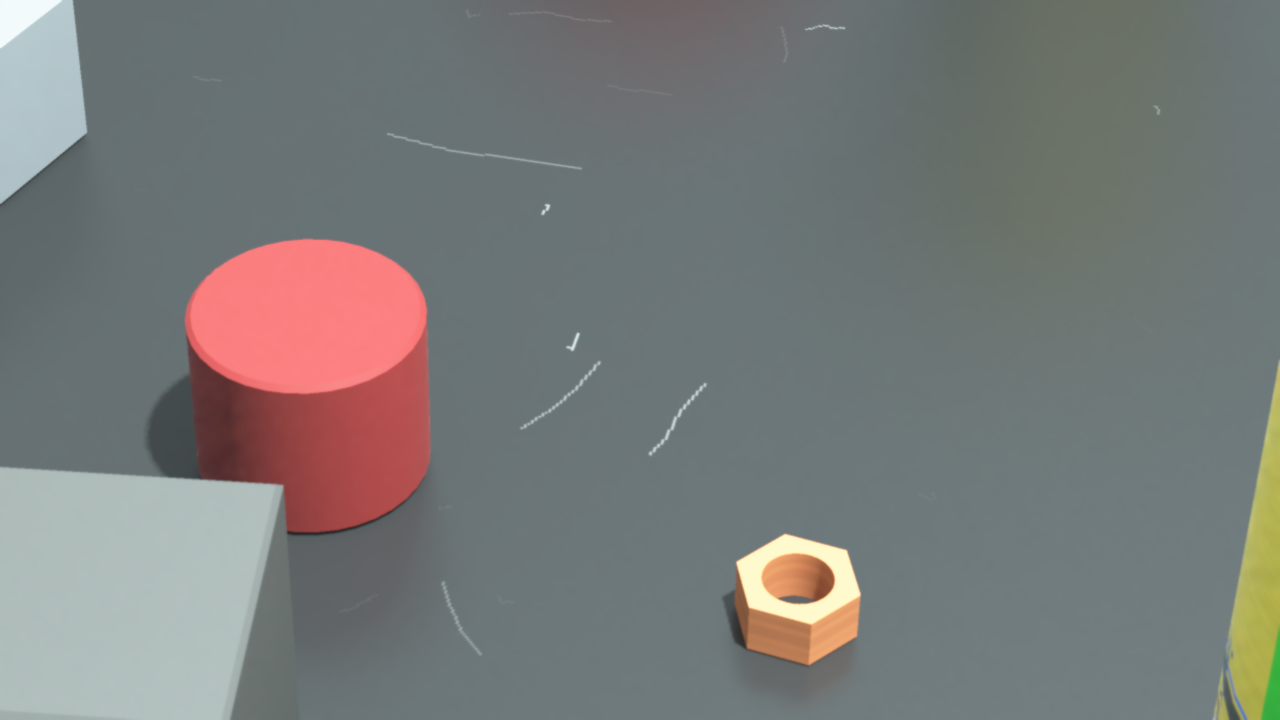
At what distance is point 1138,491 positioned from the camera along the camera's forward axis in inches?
19.91

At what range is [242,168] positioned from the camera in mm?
563

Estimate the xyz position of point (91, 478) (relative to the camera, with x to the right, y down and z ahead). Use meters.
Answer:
(-0.068, 0.015, 0.416)

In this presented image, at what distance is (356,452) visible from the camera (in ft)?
1.60

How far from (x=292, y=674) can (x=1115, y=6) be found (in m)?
0.24

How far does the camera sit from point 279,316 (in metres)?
0.49

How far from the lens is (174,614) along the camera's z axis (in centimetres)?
39.8

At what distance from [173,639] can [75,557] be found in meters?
0.02

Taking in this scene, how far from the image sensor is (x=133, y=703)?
38.7 cm

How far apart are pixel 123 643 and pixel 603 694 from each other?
9.6cm

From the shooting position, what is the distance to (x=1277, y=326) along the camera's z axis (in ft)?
1.76

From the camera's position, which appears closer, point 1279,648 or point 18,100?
point 1279,648

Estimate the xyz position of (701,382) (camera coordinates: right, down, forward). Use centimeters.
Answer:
(1.0, 0.4, 52.3)

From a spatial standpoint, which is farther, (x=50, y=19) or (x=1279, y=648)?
(x=50, y=19)

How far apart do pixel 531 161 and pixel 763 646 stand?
0.398 feet

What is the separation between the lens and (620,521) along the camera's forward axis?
49.8 centimetres

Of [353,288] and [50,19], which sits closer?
[353,288]

